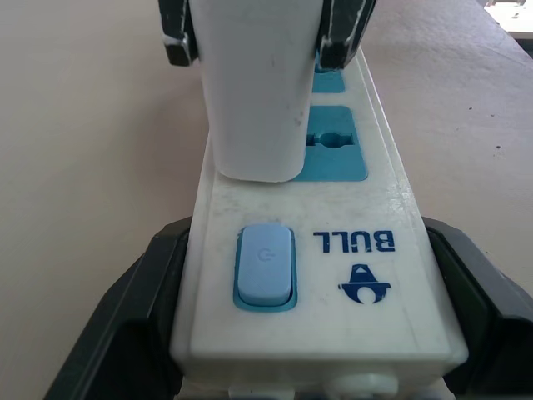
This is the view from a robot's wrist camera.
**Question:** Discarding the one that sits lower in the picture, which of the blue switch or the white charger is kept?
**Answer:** The white charger.

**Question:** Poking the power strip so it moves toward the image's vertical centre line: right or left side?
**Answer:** Right.

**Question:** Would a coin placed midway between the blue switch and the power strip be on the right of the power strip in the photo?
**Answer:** No.

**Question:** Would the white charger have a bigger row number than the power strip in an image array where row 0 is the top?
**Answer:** No.

